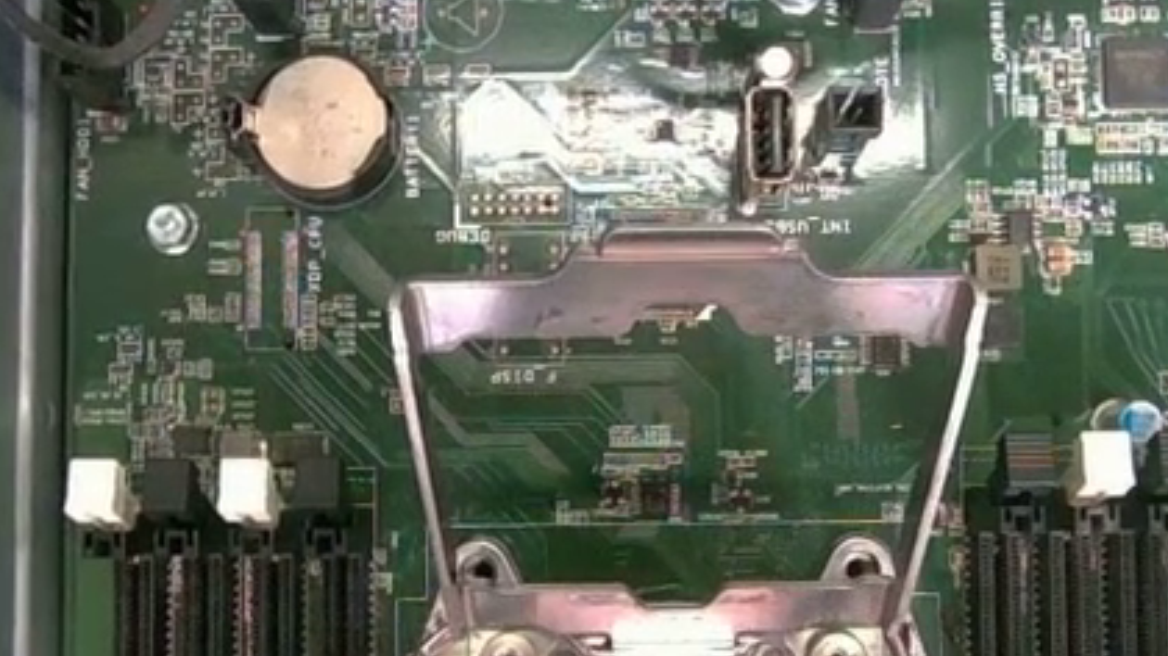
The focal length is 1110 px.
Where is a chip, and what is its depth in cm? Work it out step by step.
Location: (1136, 59)
Edges: (1140, 34), (1140, 109)
Size in the image = 109 - 34 = 75 px
Real size: about 1.1 cm
Distance = focal length * real size / size in the image = 1110 * 1.1 / 75 = 16.3 cm
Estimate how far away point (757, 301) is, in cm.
16.2
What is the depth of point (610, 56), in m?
0.166
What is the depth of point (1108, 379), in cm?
16.3
